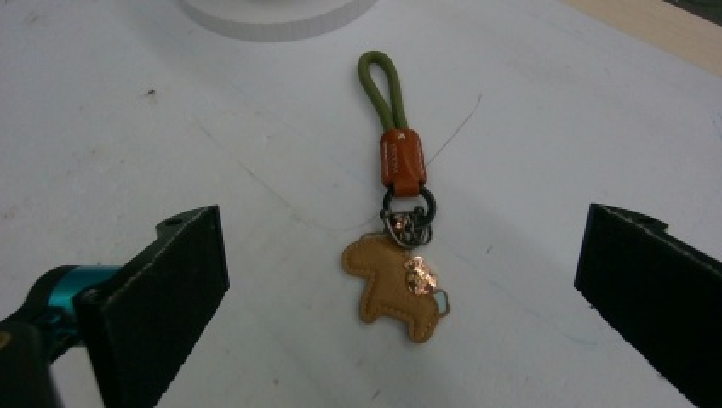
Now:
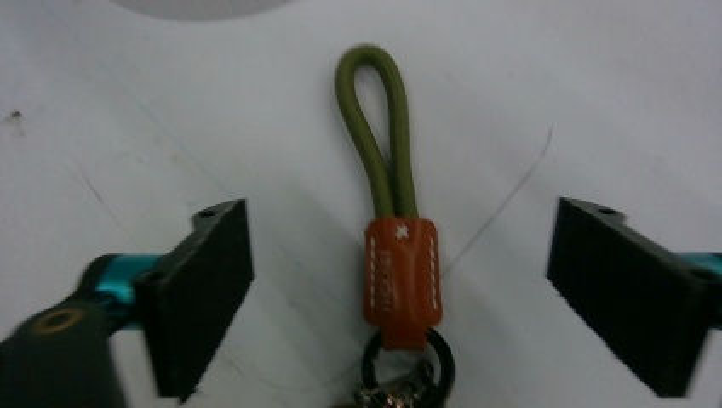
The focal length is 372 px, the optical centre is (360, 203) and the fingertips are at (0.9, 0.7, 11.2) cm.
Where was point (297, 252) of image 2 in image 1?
[338, 158]
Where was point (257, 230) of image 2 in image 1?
[313, 148]
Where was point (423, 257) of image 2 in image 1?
[414, 148]
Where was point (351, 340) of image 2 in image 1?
[375, 204]
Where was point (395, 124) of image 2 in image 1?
[393, 90]
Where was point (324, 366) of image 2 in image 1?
[358, 217]
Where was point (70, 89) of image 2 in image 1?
[187, 78]
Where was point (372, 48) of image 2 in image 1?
[377, 52]
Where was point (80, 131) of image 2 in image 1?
[195, 100]
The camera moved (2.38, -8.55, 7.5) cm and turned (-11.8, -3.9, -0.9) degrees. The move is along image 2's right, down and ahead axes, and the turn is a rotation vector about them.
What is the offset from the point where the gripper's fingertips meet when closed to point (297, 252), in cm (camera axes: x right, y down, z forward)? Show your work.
Same point in image 1: (338, 158)
Lens distortion: small
With the camera's turn undone = (338, 158) rotated by (11.8, 3.9, 0.9) degrees = (364, 77)
Disparity in y = 77 - 252 = -175 px
Pixels from centre = 77 - 203 = -126 px
Depth = (focal length * move down - pixels from centre * move ahead) / disparity = (372 * (-8.55) - (-126) * 7.5) / (-175) = (-3180.6 - (-945)) / (-175) = -2235.6 / (-175) = 12.8 cm
Right of the camera = (x - centre x) * depth / focal length = (297 - 360) * 12.8 / 372 = -2.2 cm
Down from the camera = (y - centre y) * depth / focal length = (252 - 203) * 12.8 / 372 = 1.7 cm
From the fingertips = (right, down, depth) - fingertips = (-2.2, 1.7, 12.8) - (0.9, 0.7, 11.2) = (-3.1, 1.0, 1.6) cm
Would closing now pinch that exact spot? maybe
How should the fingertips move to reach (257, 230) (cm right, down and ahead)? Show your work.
Same point in image 1: (313, 148)
Lens distortion: small
With the camera's turn undone = (313, 148) rotated by (11.8, 3.9, 0.9) degrees = (338, 66)
Disparity in y = 66 - 230 = -164 px
Pixels from centre = 66 - 203 = -137 px
Depth = (focal length * move down - pixels from centre * move ahead) / disparity = (372 * (-8.55) - (-137) * 7.5) / (-164) = (-3180.6 - (-1027.5)) / (-164) = -2153.1 / (-164) = 13.1 cm
Right of the camera = (x - centre x) * depth / focal length = (257 - 360) * 13.1 / 372 = -3.6 cm
Down from the camera = (y - centre y) * depth / focal length = (230 - 203) * 13.1 / 372 = 1.0 cm
From the fingertips = (right, down, depth) - fingertips = (-3.6, 1.0, 13.1) - (0.9, 0.7, 11.2) = (-4.5, 0.3, 1.9) cm
Would closing now pinch that exact spot? no
